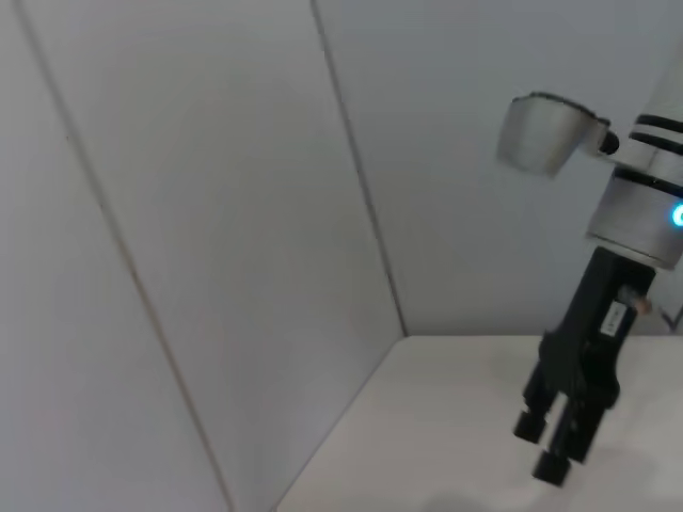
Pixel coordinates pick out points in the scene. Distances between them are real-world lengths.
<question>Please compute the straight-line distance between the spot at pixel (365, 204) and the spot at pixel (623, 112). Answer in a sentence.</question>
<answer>Measured in 3D, the distance from the spot at pixel (365, 204) to the spot at pixel (623, 112) is 313mm.</answer>
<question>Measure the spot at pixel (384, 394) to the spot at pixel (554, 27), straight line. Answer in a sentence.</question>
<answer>The direct distance between the spot at pixel (384, 394) and the spot at pixel (554, 27) works out to 458mm.</answer>
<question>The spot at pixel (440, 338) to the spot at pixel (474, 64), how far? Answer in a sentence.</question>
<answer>The distance of the spot at pixel (440, 338) from the spot at pixel (474, 64) is about 360mm.</answer>
